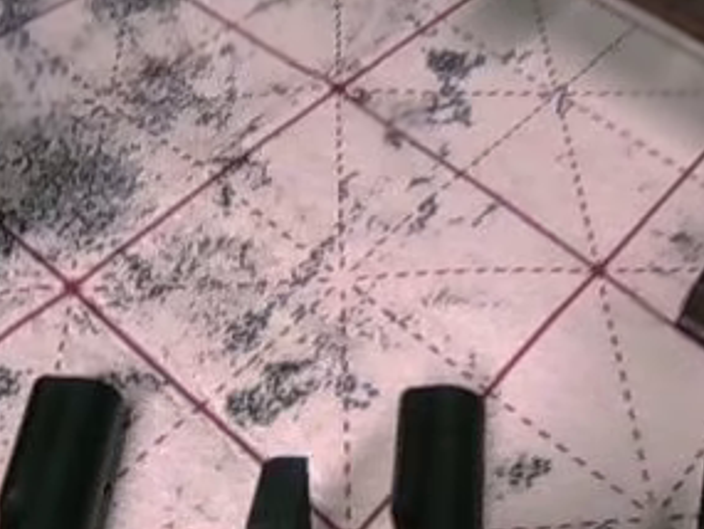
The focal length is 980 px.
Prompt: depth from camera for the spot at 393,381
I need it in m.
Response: 0.245 metres

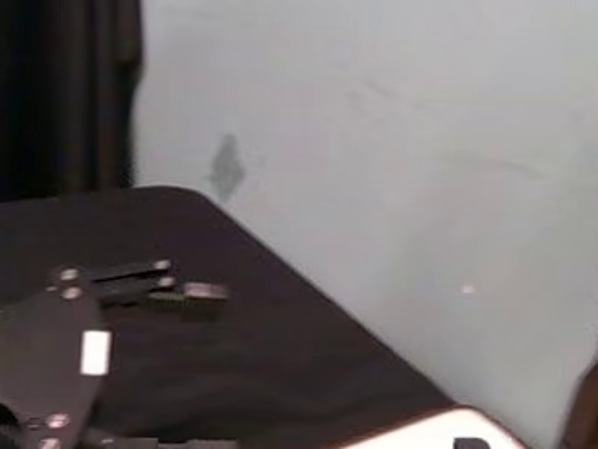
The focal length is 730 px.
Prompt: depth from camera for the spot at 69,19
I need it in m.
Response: 0.832 metres

